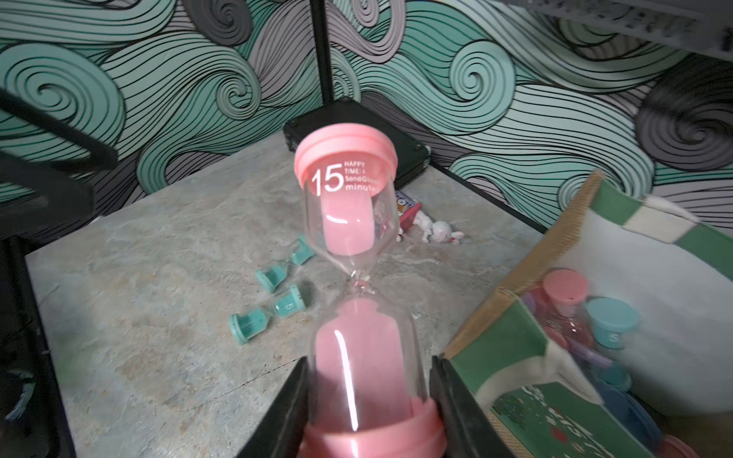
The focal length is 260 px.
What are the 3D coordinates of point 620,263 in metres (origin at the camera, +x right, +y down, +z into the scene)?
(0.254, 0.036, 0.262)

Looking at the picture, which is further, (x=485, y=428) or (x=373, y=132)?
(x=373, y=132)

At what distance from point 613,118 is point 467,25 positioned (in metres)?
0.285

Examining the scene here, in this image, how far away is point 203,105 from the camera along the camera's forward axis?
1.989 feet

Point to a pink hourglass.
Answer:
(349, 214)

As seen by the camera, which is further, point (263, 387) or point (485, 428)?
point (263, 387)

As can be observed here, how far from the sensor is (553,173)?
0.488 metres

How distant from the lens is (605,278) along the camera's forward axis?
0.913ft

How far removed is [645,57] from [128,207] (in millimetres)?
890

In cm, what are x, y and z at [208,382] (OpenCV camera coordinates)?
(-22.0, 19.6, 34.5)

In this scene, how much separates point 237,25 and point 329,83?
277 mm

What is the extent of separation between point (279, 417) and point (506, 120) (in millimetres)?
576

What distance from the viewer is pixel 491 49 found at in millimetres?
467

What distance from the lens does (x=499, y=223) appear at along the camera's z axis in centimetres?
53.4

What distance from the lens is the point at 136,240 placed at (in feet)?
1.541

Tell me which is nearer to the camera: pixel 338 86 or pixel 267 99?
pixel 267 99

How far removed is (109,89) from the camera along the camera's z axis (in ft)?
1.595

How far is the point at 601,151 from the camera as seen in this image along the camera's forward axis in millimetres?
425
